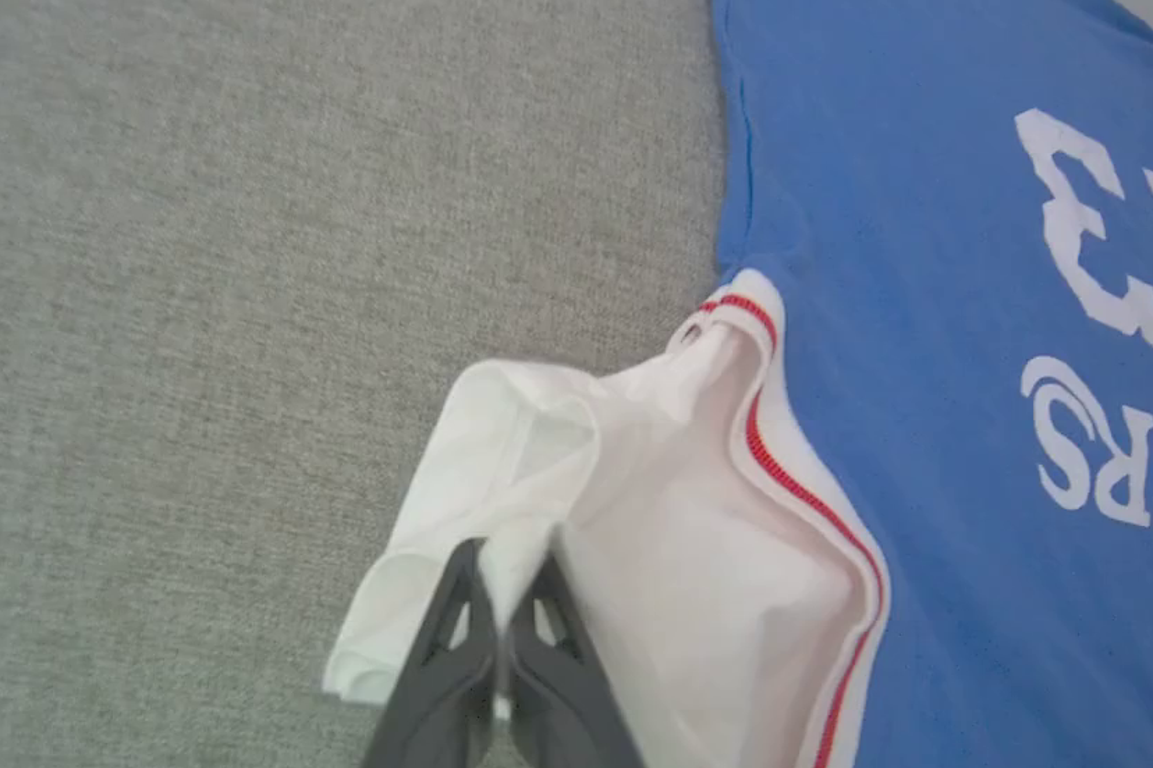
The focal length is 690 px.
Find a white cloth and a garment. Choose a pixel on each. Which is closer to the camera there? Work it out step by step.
White cloth: pixel (689, 592), depth ≈ 13.0 cm
Garment: pixel (1104, 401), depth ≈ 19.1 cm
Comparison: 13.0 < 19.1
Closer: white cloth
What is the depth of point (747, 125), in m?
0.175
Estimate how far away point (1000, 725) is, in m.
0.160
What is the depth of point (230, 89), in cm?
13.9
